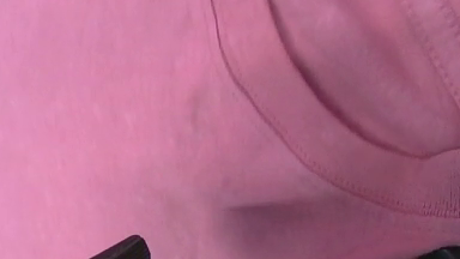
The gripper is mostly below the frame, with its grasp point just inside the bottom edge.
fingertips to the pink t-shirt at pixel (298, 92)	1.9 inches
